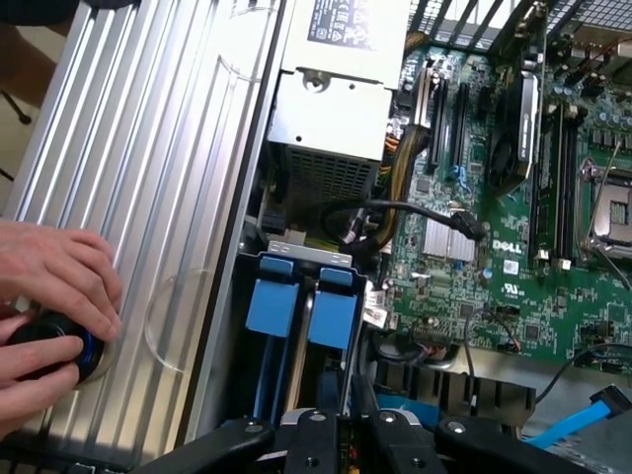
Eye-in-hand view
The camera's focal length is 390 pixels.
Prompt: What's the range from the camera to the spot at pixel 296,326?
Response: Roughly 0.206 metres from the viewpoint.

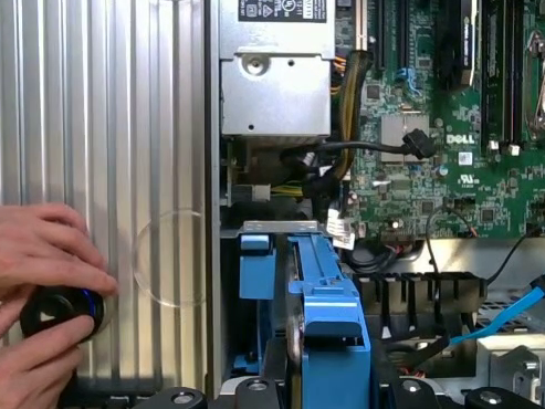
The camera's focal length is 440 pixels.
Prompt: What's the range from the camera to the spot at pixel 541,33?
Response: Roughly 0.391 metres from the viewpoint.

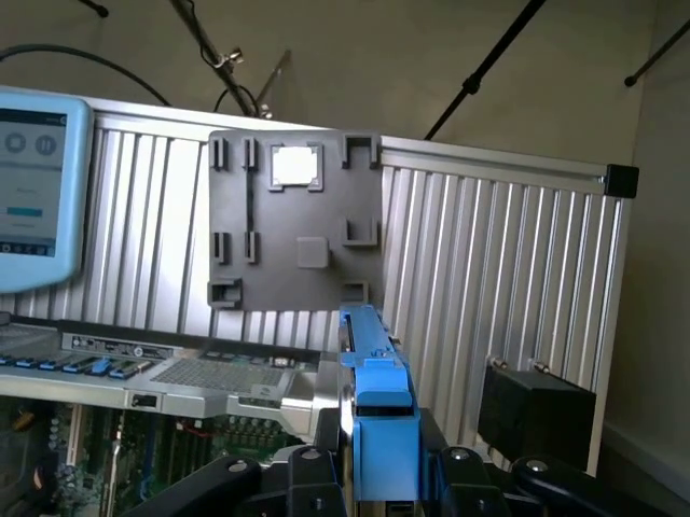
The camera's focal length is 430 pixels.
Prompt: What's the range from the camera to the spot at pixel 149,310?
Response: Roughly 0.513 metres from the viewpoint.

